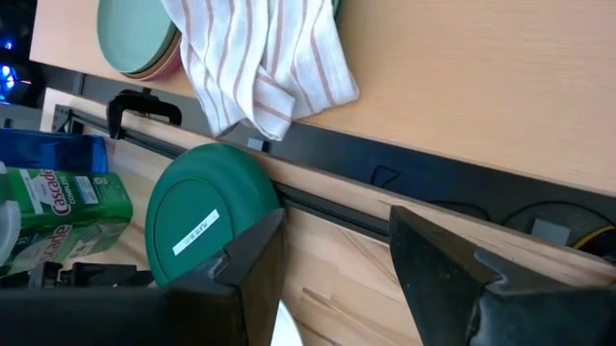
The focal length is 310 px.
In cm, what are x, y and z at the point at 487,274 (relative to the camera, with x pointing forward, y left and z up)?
(6.2, -3.6, -2.0)

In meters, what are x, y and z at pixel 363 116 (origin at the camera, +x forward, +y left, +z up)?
(0.359, -0.064, 0.064)

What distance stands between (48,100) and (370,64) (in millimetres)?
762

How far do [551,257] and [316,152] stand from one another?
0.921m

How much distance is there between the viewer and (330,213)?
368 mm

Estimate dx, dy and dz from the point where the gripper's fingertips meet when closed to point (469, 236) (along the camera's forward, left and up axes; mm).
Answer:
(187, -144, -43)

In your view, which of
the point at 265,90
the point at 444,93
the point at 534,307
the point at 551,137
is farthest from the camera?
the point at 265,90

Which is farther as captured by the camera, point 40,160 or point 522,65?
point 40,160

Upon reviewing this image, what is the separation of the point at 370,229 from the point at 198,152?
0.799 feet

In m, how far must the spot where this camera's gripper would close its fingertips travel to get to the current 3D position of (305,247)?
0.287

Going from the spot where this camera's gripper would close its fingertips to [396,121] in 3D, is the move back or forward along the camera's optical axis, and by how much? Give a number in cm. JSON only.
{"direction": "forward", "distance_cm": 23.2}

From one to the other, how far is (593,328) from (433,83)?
320mm

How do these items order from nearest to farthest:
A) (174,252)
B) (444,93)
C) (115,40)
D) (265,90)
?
(444,93), (265,90), (174,252), (115,40)

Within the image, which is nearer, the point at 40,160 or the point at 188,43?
the point at 188,43

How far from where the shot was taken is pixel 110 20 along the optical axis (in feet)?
1.725

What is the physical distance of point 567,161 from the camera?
0.877 ft

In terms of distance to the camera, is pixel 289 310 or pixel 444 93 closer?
pixel 444 93

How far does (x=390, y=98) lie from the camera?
344mm

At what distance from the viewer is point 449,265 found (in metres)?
0.069

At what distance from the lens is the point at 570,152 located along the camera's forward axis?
267 millimetres

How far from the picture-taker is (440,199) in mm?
967

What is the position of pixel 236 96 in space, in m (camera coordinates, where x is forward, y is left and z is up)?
(0.368, 0.084, 0.090)

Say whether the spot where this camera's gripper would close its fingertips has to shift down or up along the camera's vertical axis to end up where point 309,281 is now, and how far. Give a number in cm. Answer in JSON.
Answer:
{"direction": "down", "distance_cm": 11.5}

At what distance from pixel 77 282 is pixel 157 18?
1.296 ft

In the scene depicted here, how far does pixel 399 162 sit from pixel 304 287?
2.368 feet

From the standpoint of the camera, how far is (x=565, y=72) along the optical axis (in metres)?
0.269

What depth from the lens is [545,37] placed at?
27.7cm
